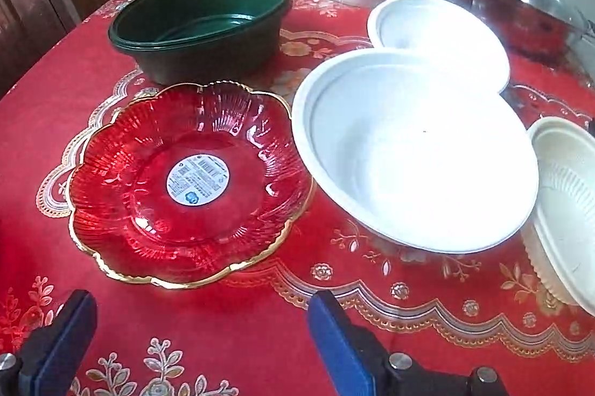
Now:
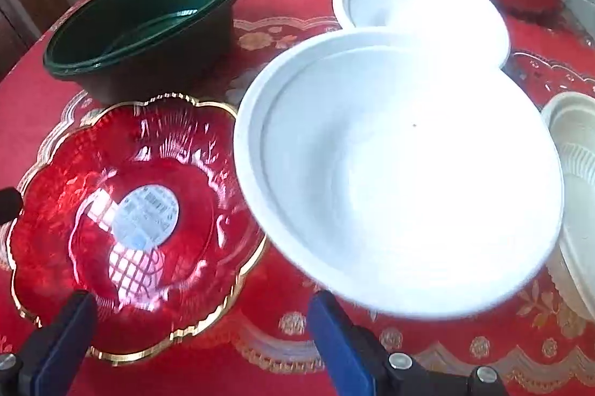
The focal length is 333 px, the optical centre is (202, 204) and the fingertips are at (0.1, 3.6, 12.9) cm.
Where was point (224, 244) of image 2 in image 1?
[268, 205]
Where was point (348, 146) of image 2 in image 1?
[373, 145]
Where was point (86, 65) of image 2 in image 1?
[148, 45]
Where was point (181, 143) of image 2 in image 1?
[234, 122]
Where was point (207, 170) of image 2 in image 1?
[257, 145]
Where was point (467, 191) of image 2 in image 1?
[465, 187]
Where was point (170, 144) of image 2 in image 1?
[223, 121]
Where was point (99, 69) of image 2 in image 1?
[158, 52]
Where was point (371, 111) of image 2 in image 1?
[393, 118]
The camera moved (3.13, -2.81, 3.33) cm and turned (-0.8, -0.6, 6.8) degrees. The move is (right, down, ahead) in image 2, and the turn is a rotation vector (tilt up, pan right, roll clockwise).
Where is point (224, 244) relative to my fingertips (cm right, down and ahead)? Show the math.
In image 1: (268, 205)
Lens distortion: small
Without the rotation = (268, 205) rotated by (0.8, 0.6, -6.8) degrees = (271, 192)
Disparity in y = 192 - 244 = -52 px
Pixels from centre = 192 - 204 = -12 px
Depth = (focal length * move down - pixels from centre * move ahead) / disparity = (333 * (-2.81) - (-12) * 3.33) / (-52) = (-935.73 - (-39.96)) / (-52) = -895.77 / (-52) = 17.2 cm
Right of the camera = (x - centre x) * depth / focal length = (224 - 202) * 17.2 / 333 = 1.1 cm
Down from the camera = (y - centre y) * depth / focal length = (244 - 204) * 17.2 / 333 = 2.1 cm
From the fingertips = (right, down, depth) - fingertips = (1.1, 2.1, 17.2) - (0.1, 3.6, 12.9) = (1.0, -1.5, 4.3) cm
Is that point where the fingertips would close? no
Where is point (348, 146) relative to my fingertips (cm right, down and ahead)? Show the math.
In image 1: (373, 145)
Lens distortion: too large to triangulate
Depth by eye: about 18.0 cm
Right of the camera: about 8.6 cm
Down from the camera: about -3.4 cm
From the fingertips = (right, down, depth) - fingertips = (8.6, -3.4, 18.0) - (0.1, 3.6, 12.9) = (8.5, -7.0, 5.1) cm
Is that point where the fingertips would close? no
